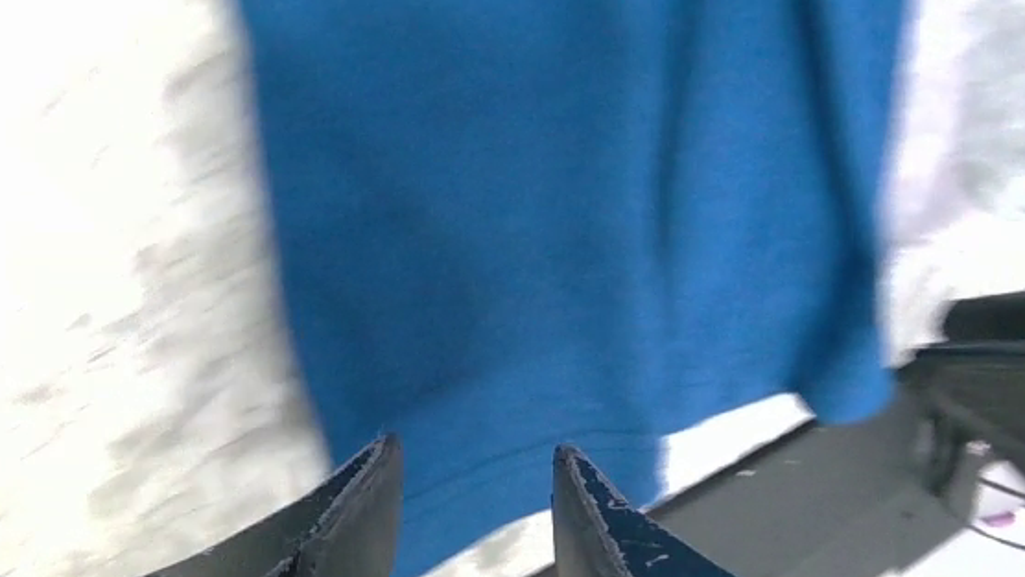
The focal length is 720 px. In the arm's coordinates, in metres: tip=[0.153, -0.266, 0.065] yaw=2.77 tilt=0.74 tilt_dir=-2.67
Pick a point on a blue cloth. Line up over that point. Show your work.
Blue cloth: pixel (574, 157)
Spot straight below the gripper: (385, 385)
Offset right in the image ≈ 0.054 m
Offset up in the image ≈ 0.057 m
Image right, in the arm's axes = (cos(yaw), sin(yaw)) = (cos(2.77), sin(2.77)) = (-0.932, 0.363)
Image up, in the arm's axes = (-sin(yaw), cos(yaw)) = (-0.363, -0.932)
Move = offset right · image right + offset up · image up = 0.054 · (-0.932, 0.363) + 0.057 · (-0.363, -0.932) = (-0.071, -0.034) m
New position = tip + move = (0.153, -0.266) + (-0.071, -0.034) = (0.082, -0.300) m
Length of the move = √((-0.071)² + (-0.034)²) = 0.079 m
Lined up before the move (within 0.02 m)? 0.079 ≥ 0.02, so no
